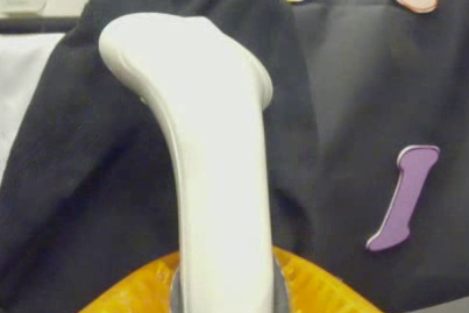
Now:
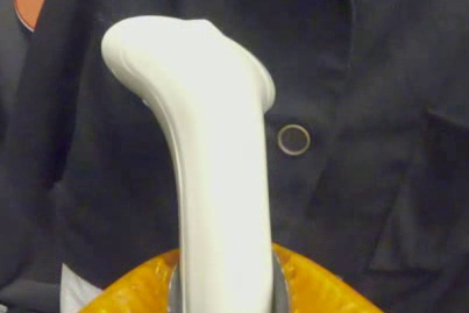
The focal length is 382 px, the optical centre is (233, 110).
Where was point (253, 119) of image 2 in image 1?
moved
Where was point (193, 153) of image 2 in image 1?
moved
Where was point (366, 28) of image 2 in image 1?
out of view
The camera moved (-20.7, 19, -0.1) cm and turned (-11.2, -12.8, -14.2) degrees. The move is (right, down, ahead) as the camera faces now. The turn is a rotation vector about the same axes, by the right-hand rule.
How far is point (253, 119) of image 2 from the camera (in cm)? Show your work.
Match in image 1: it moved, so can't triangulate
Depth by eye ≈ 13.5 cm
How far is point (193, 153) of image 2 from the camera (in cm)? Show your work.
Match in image 1: it moved, so can't triangulate
Depth by eye ≈ 12.4 cm
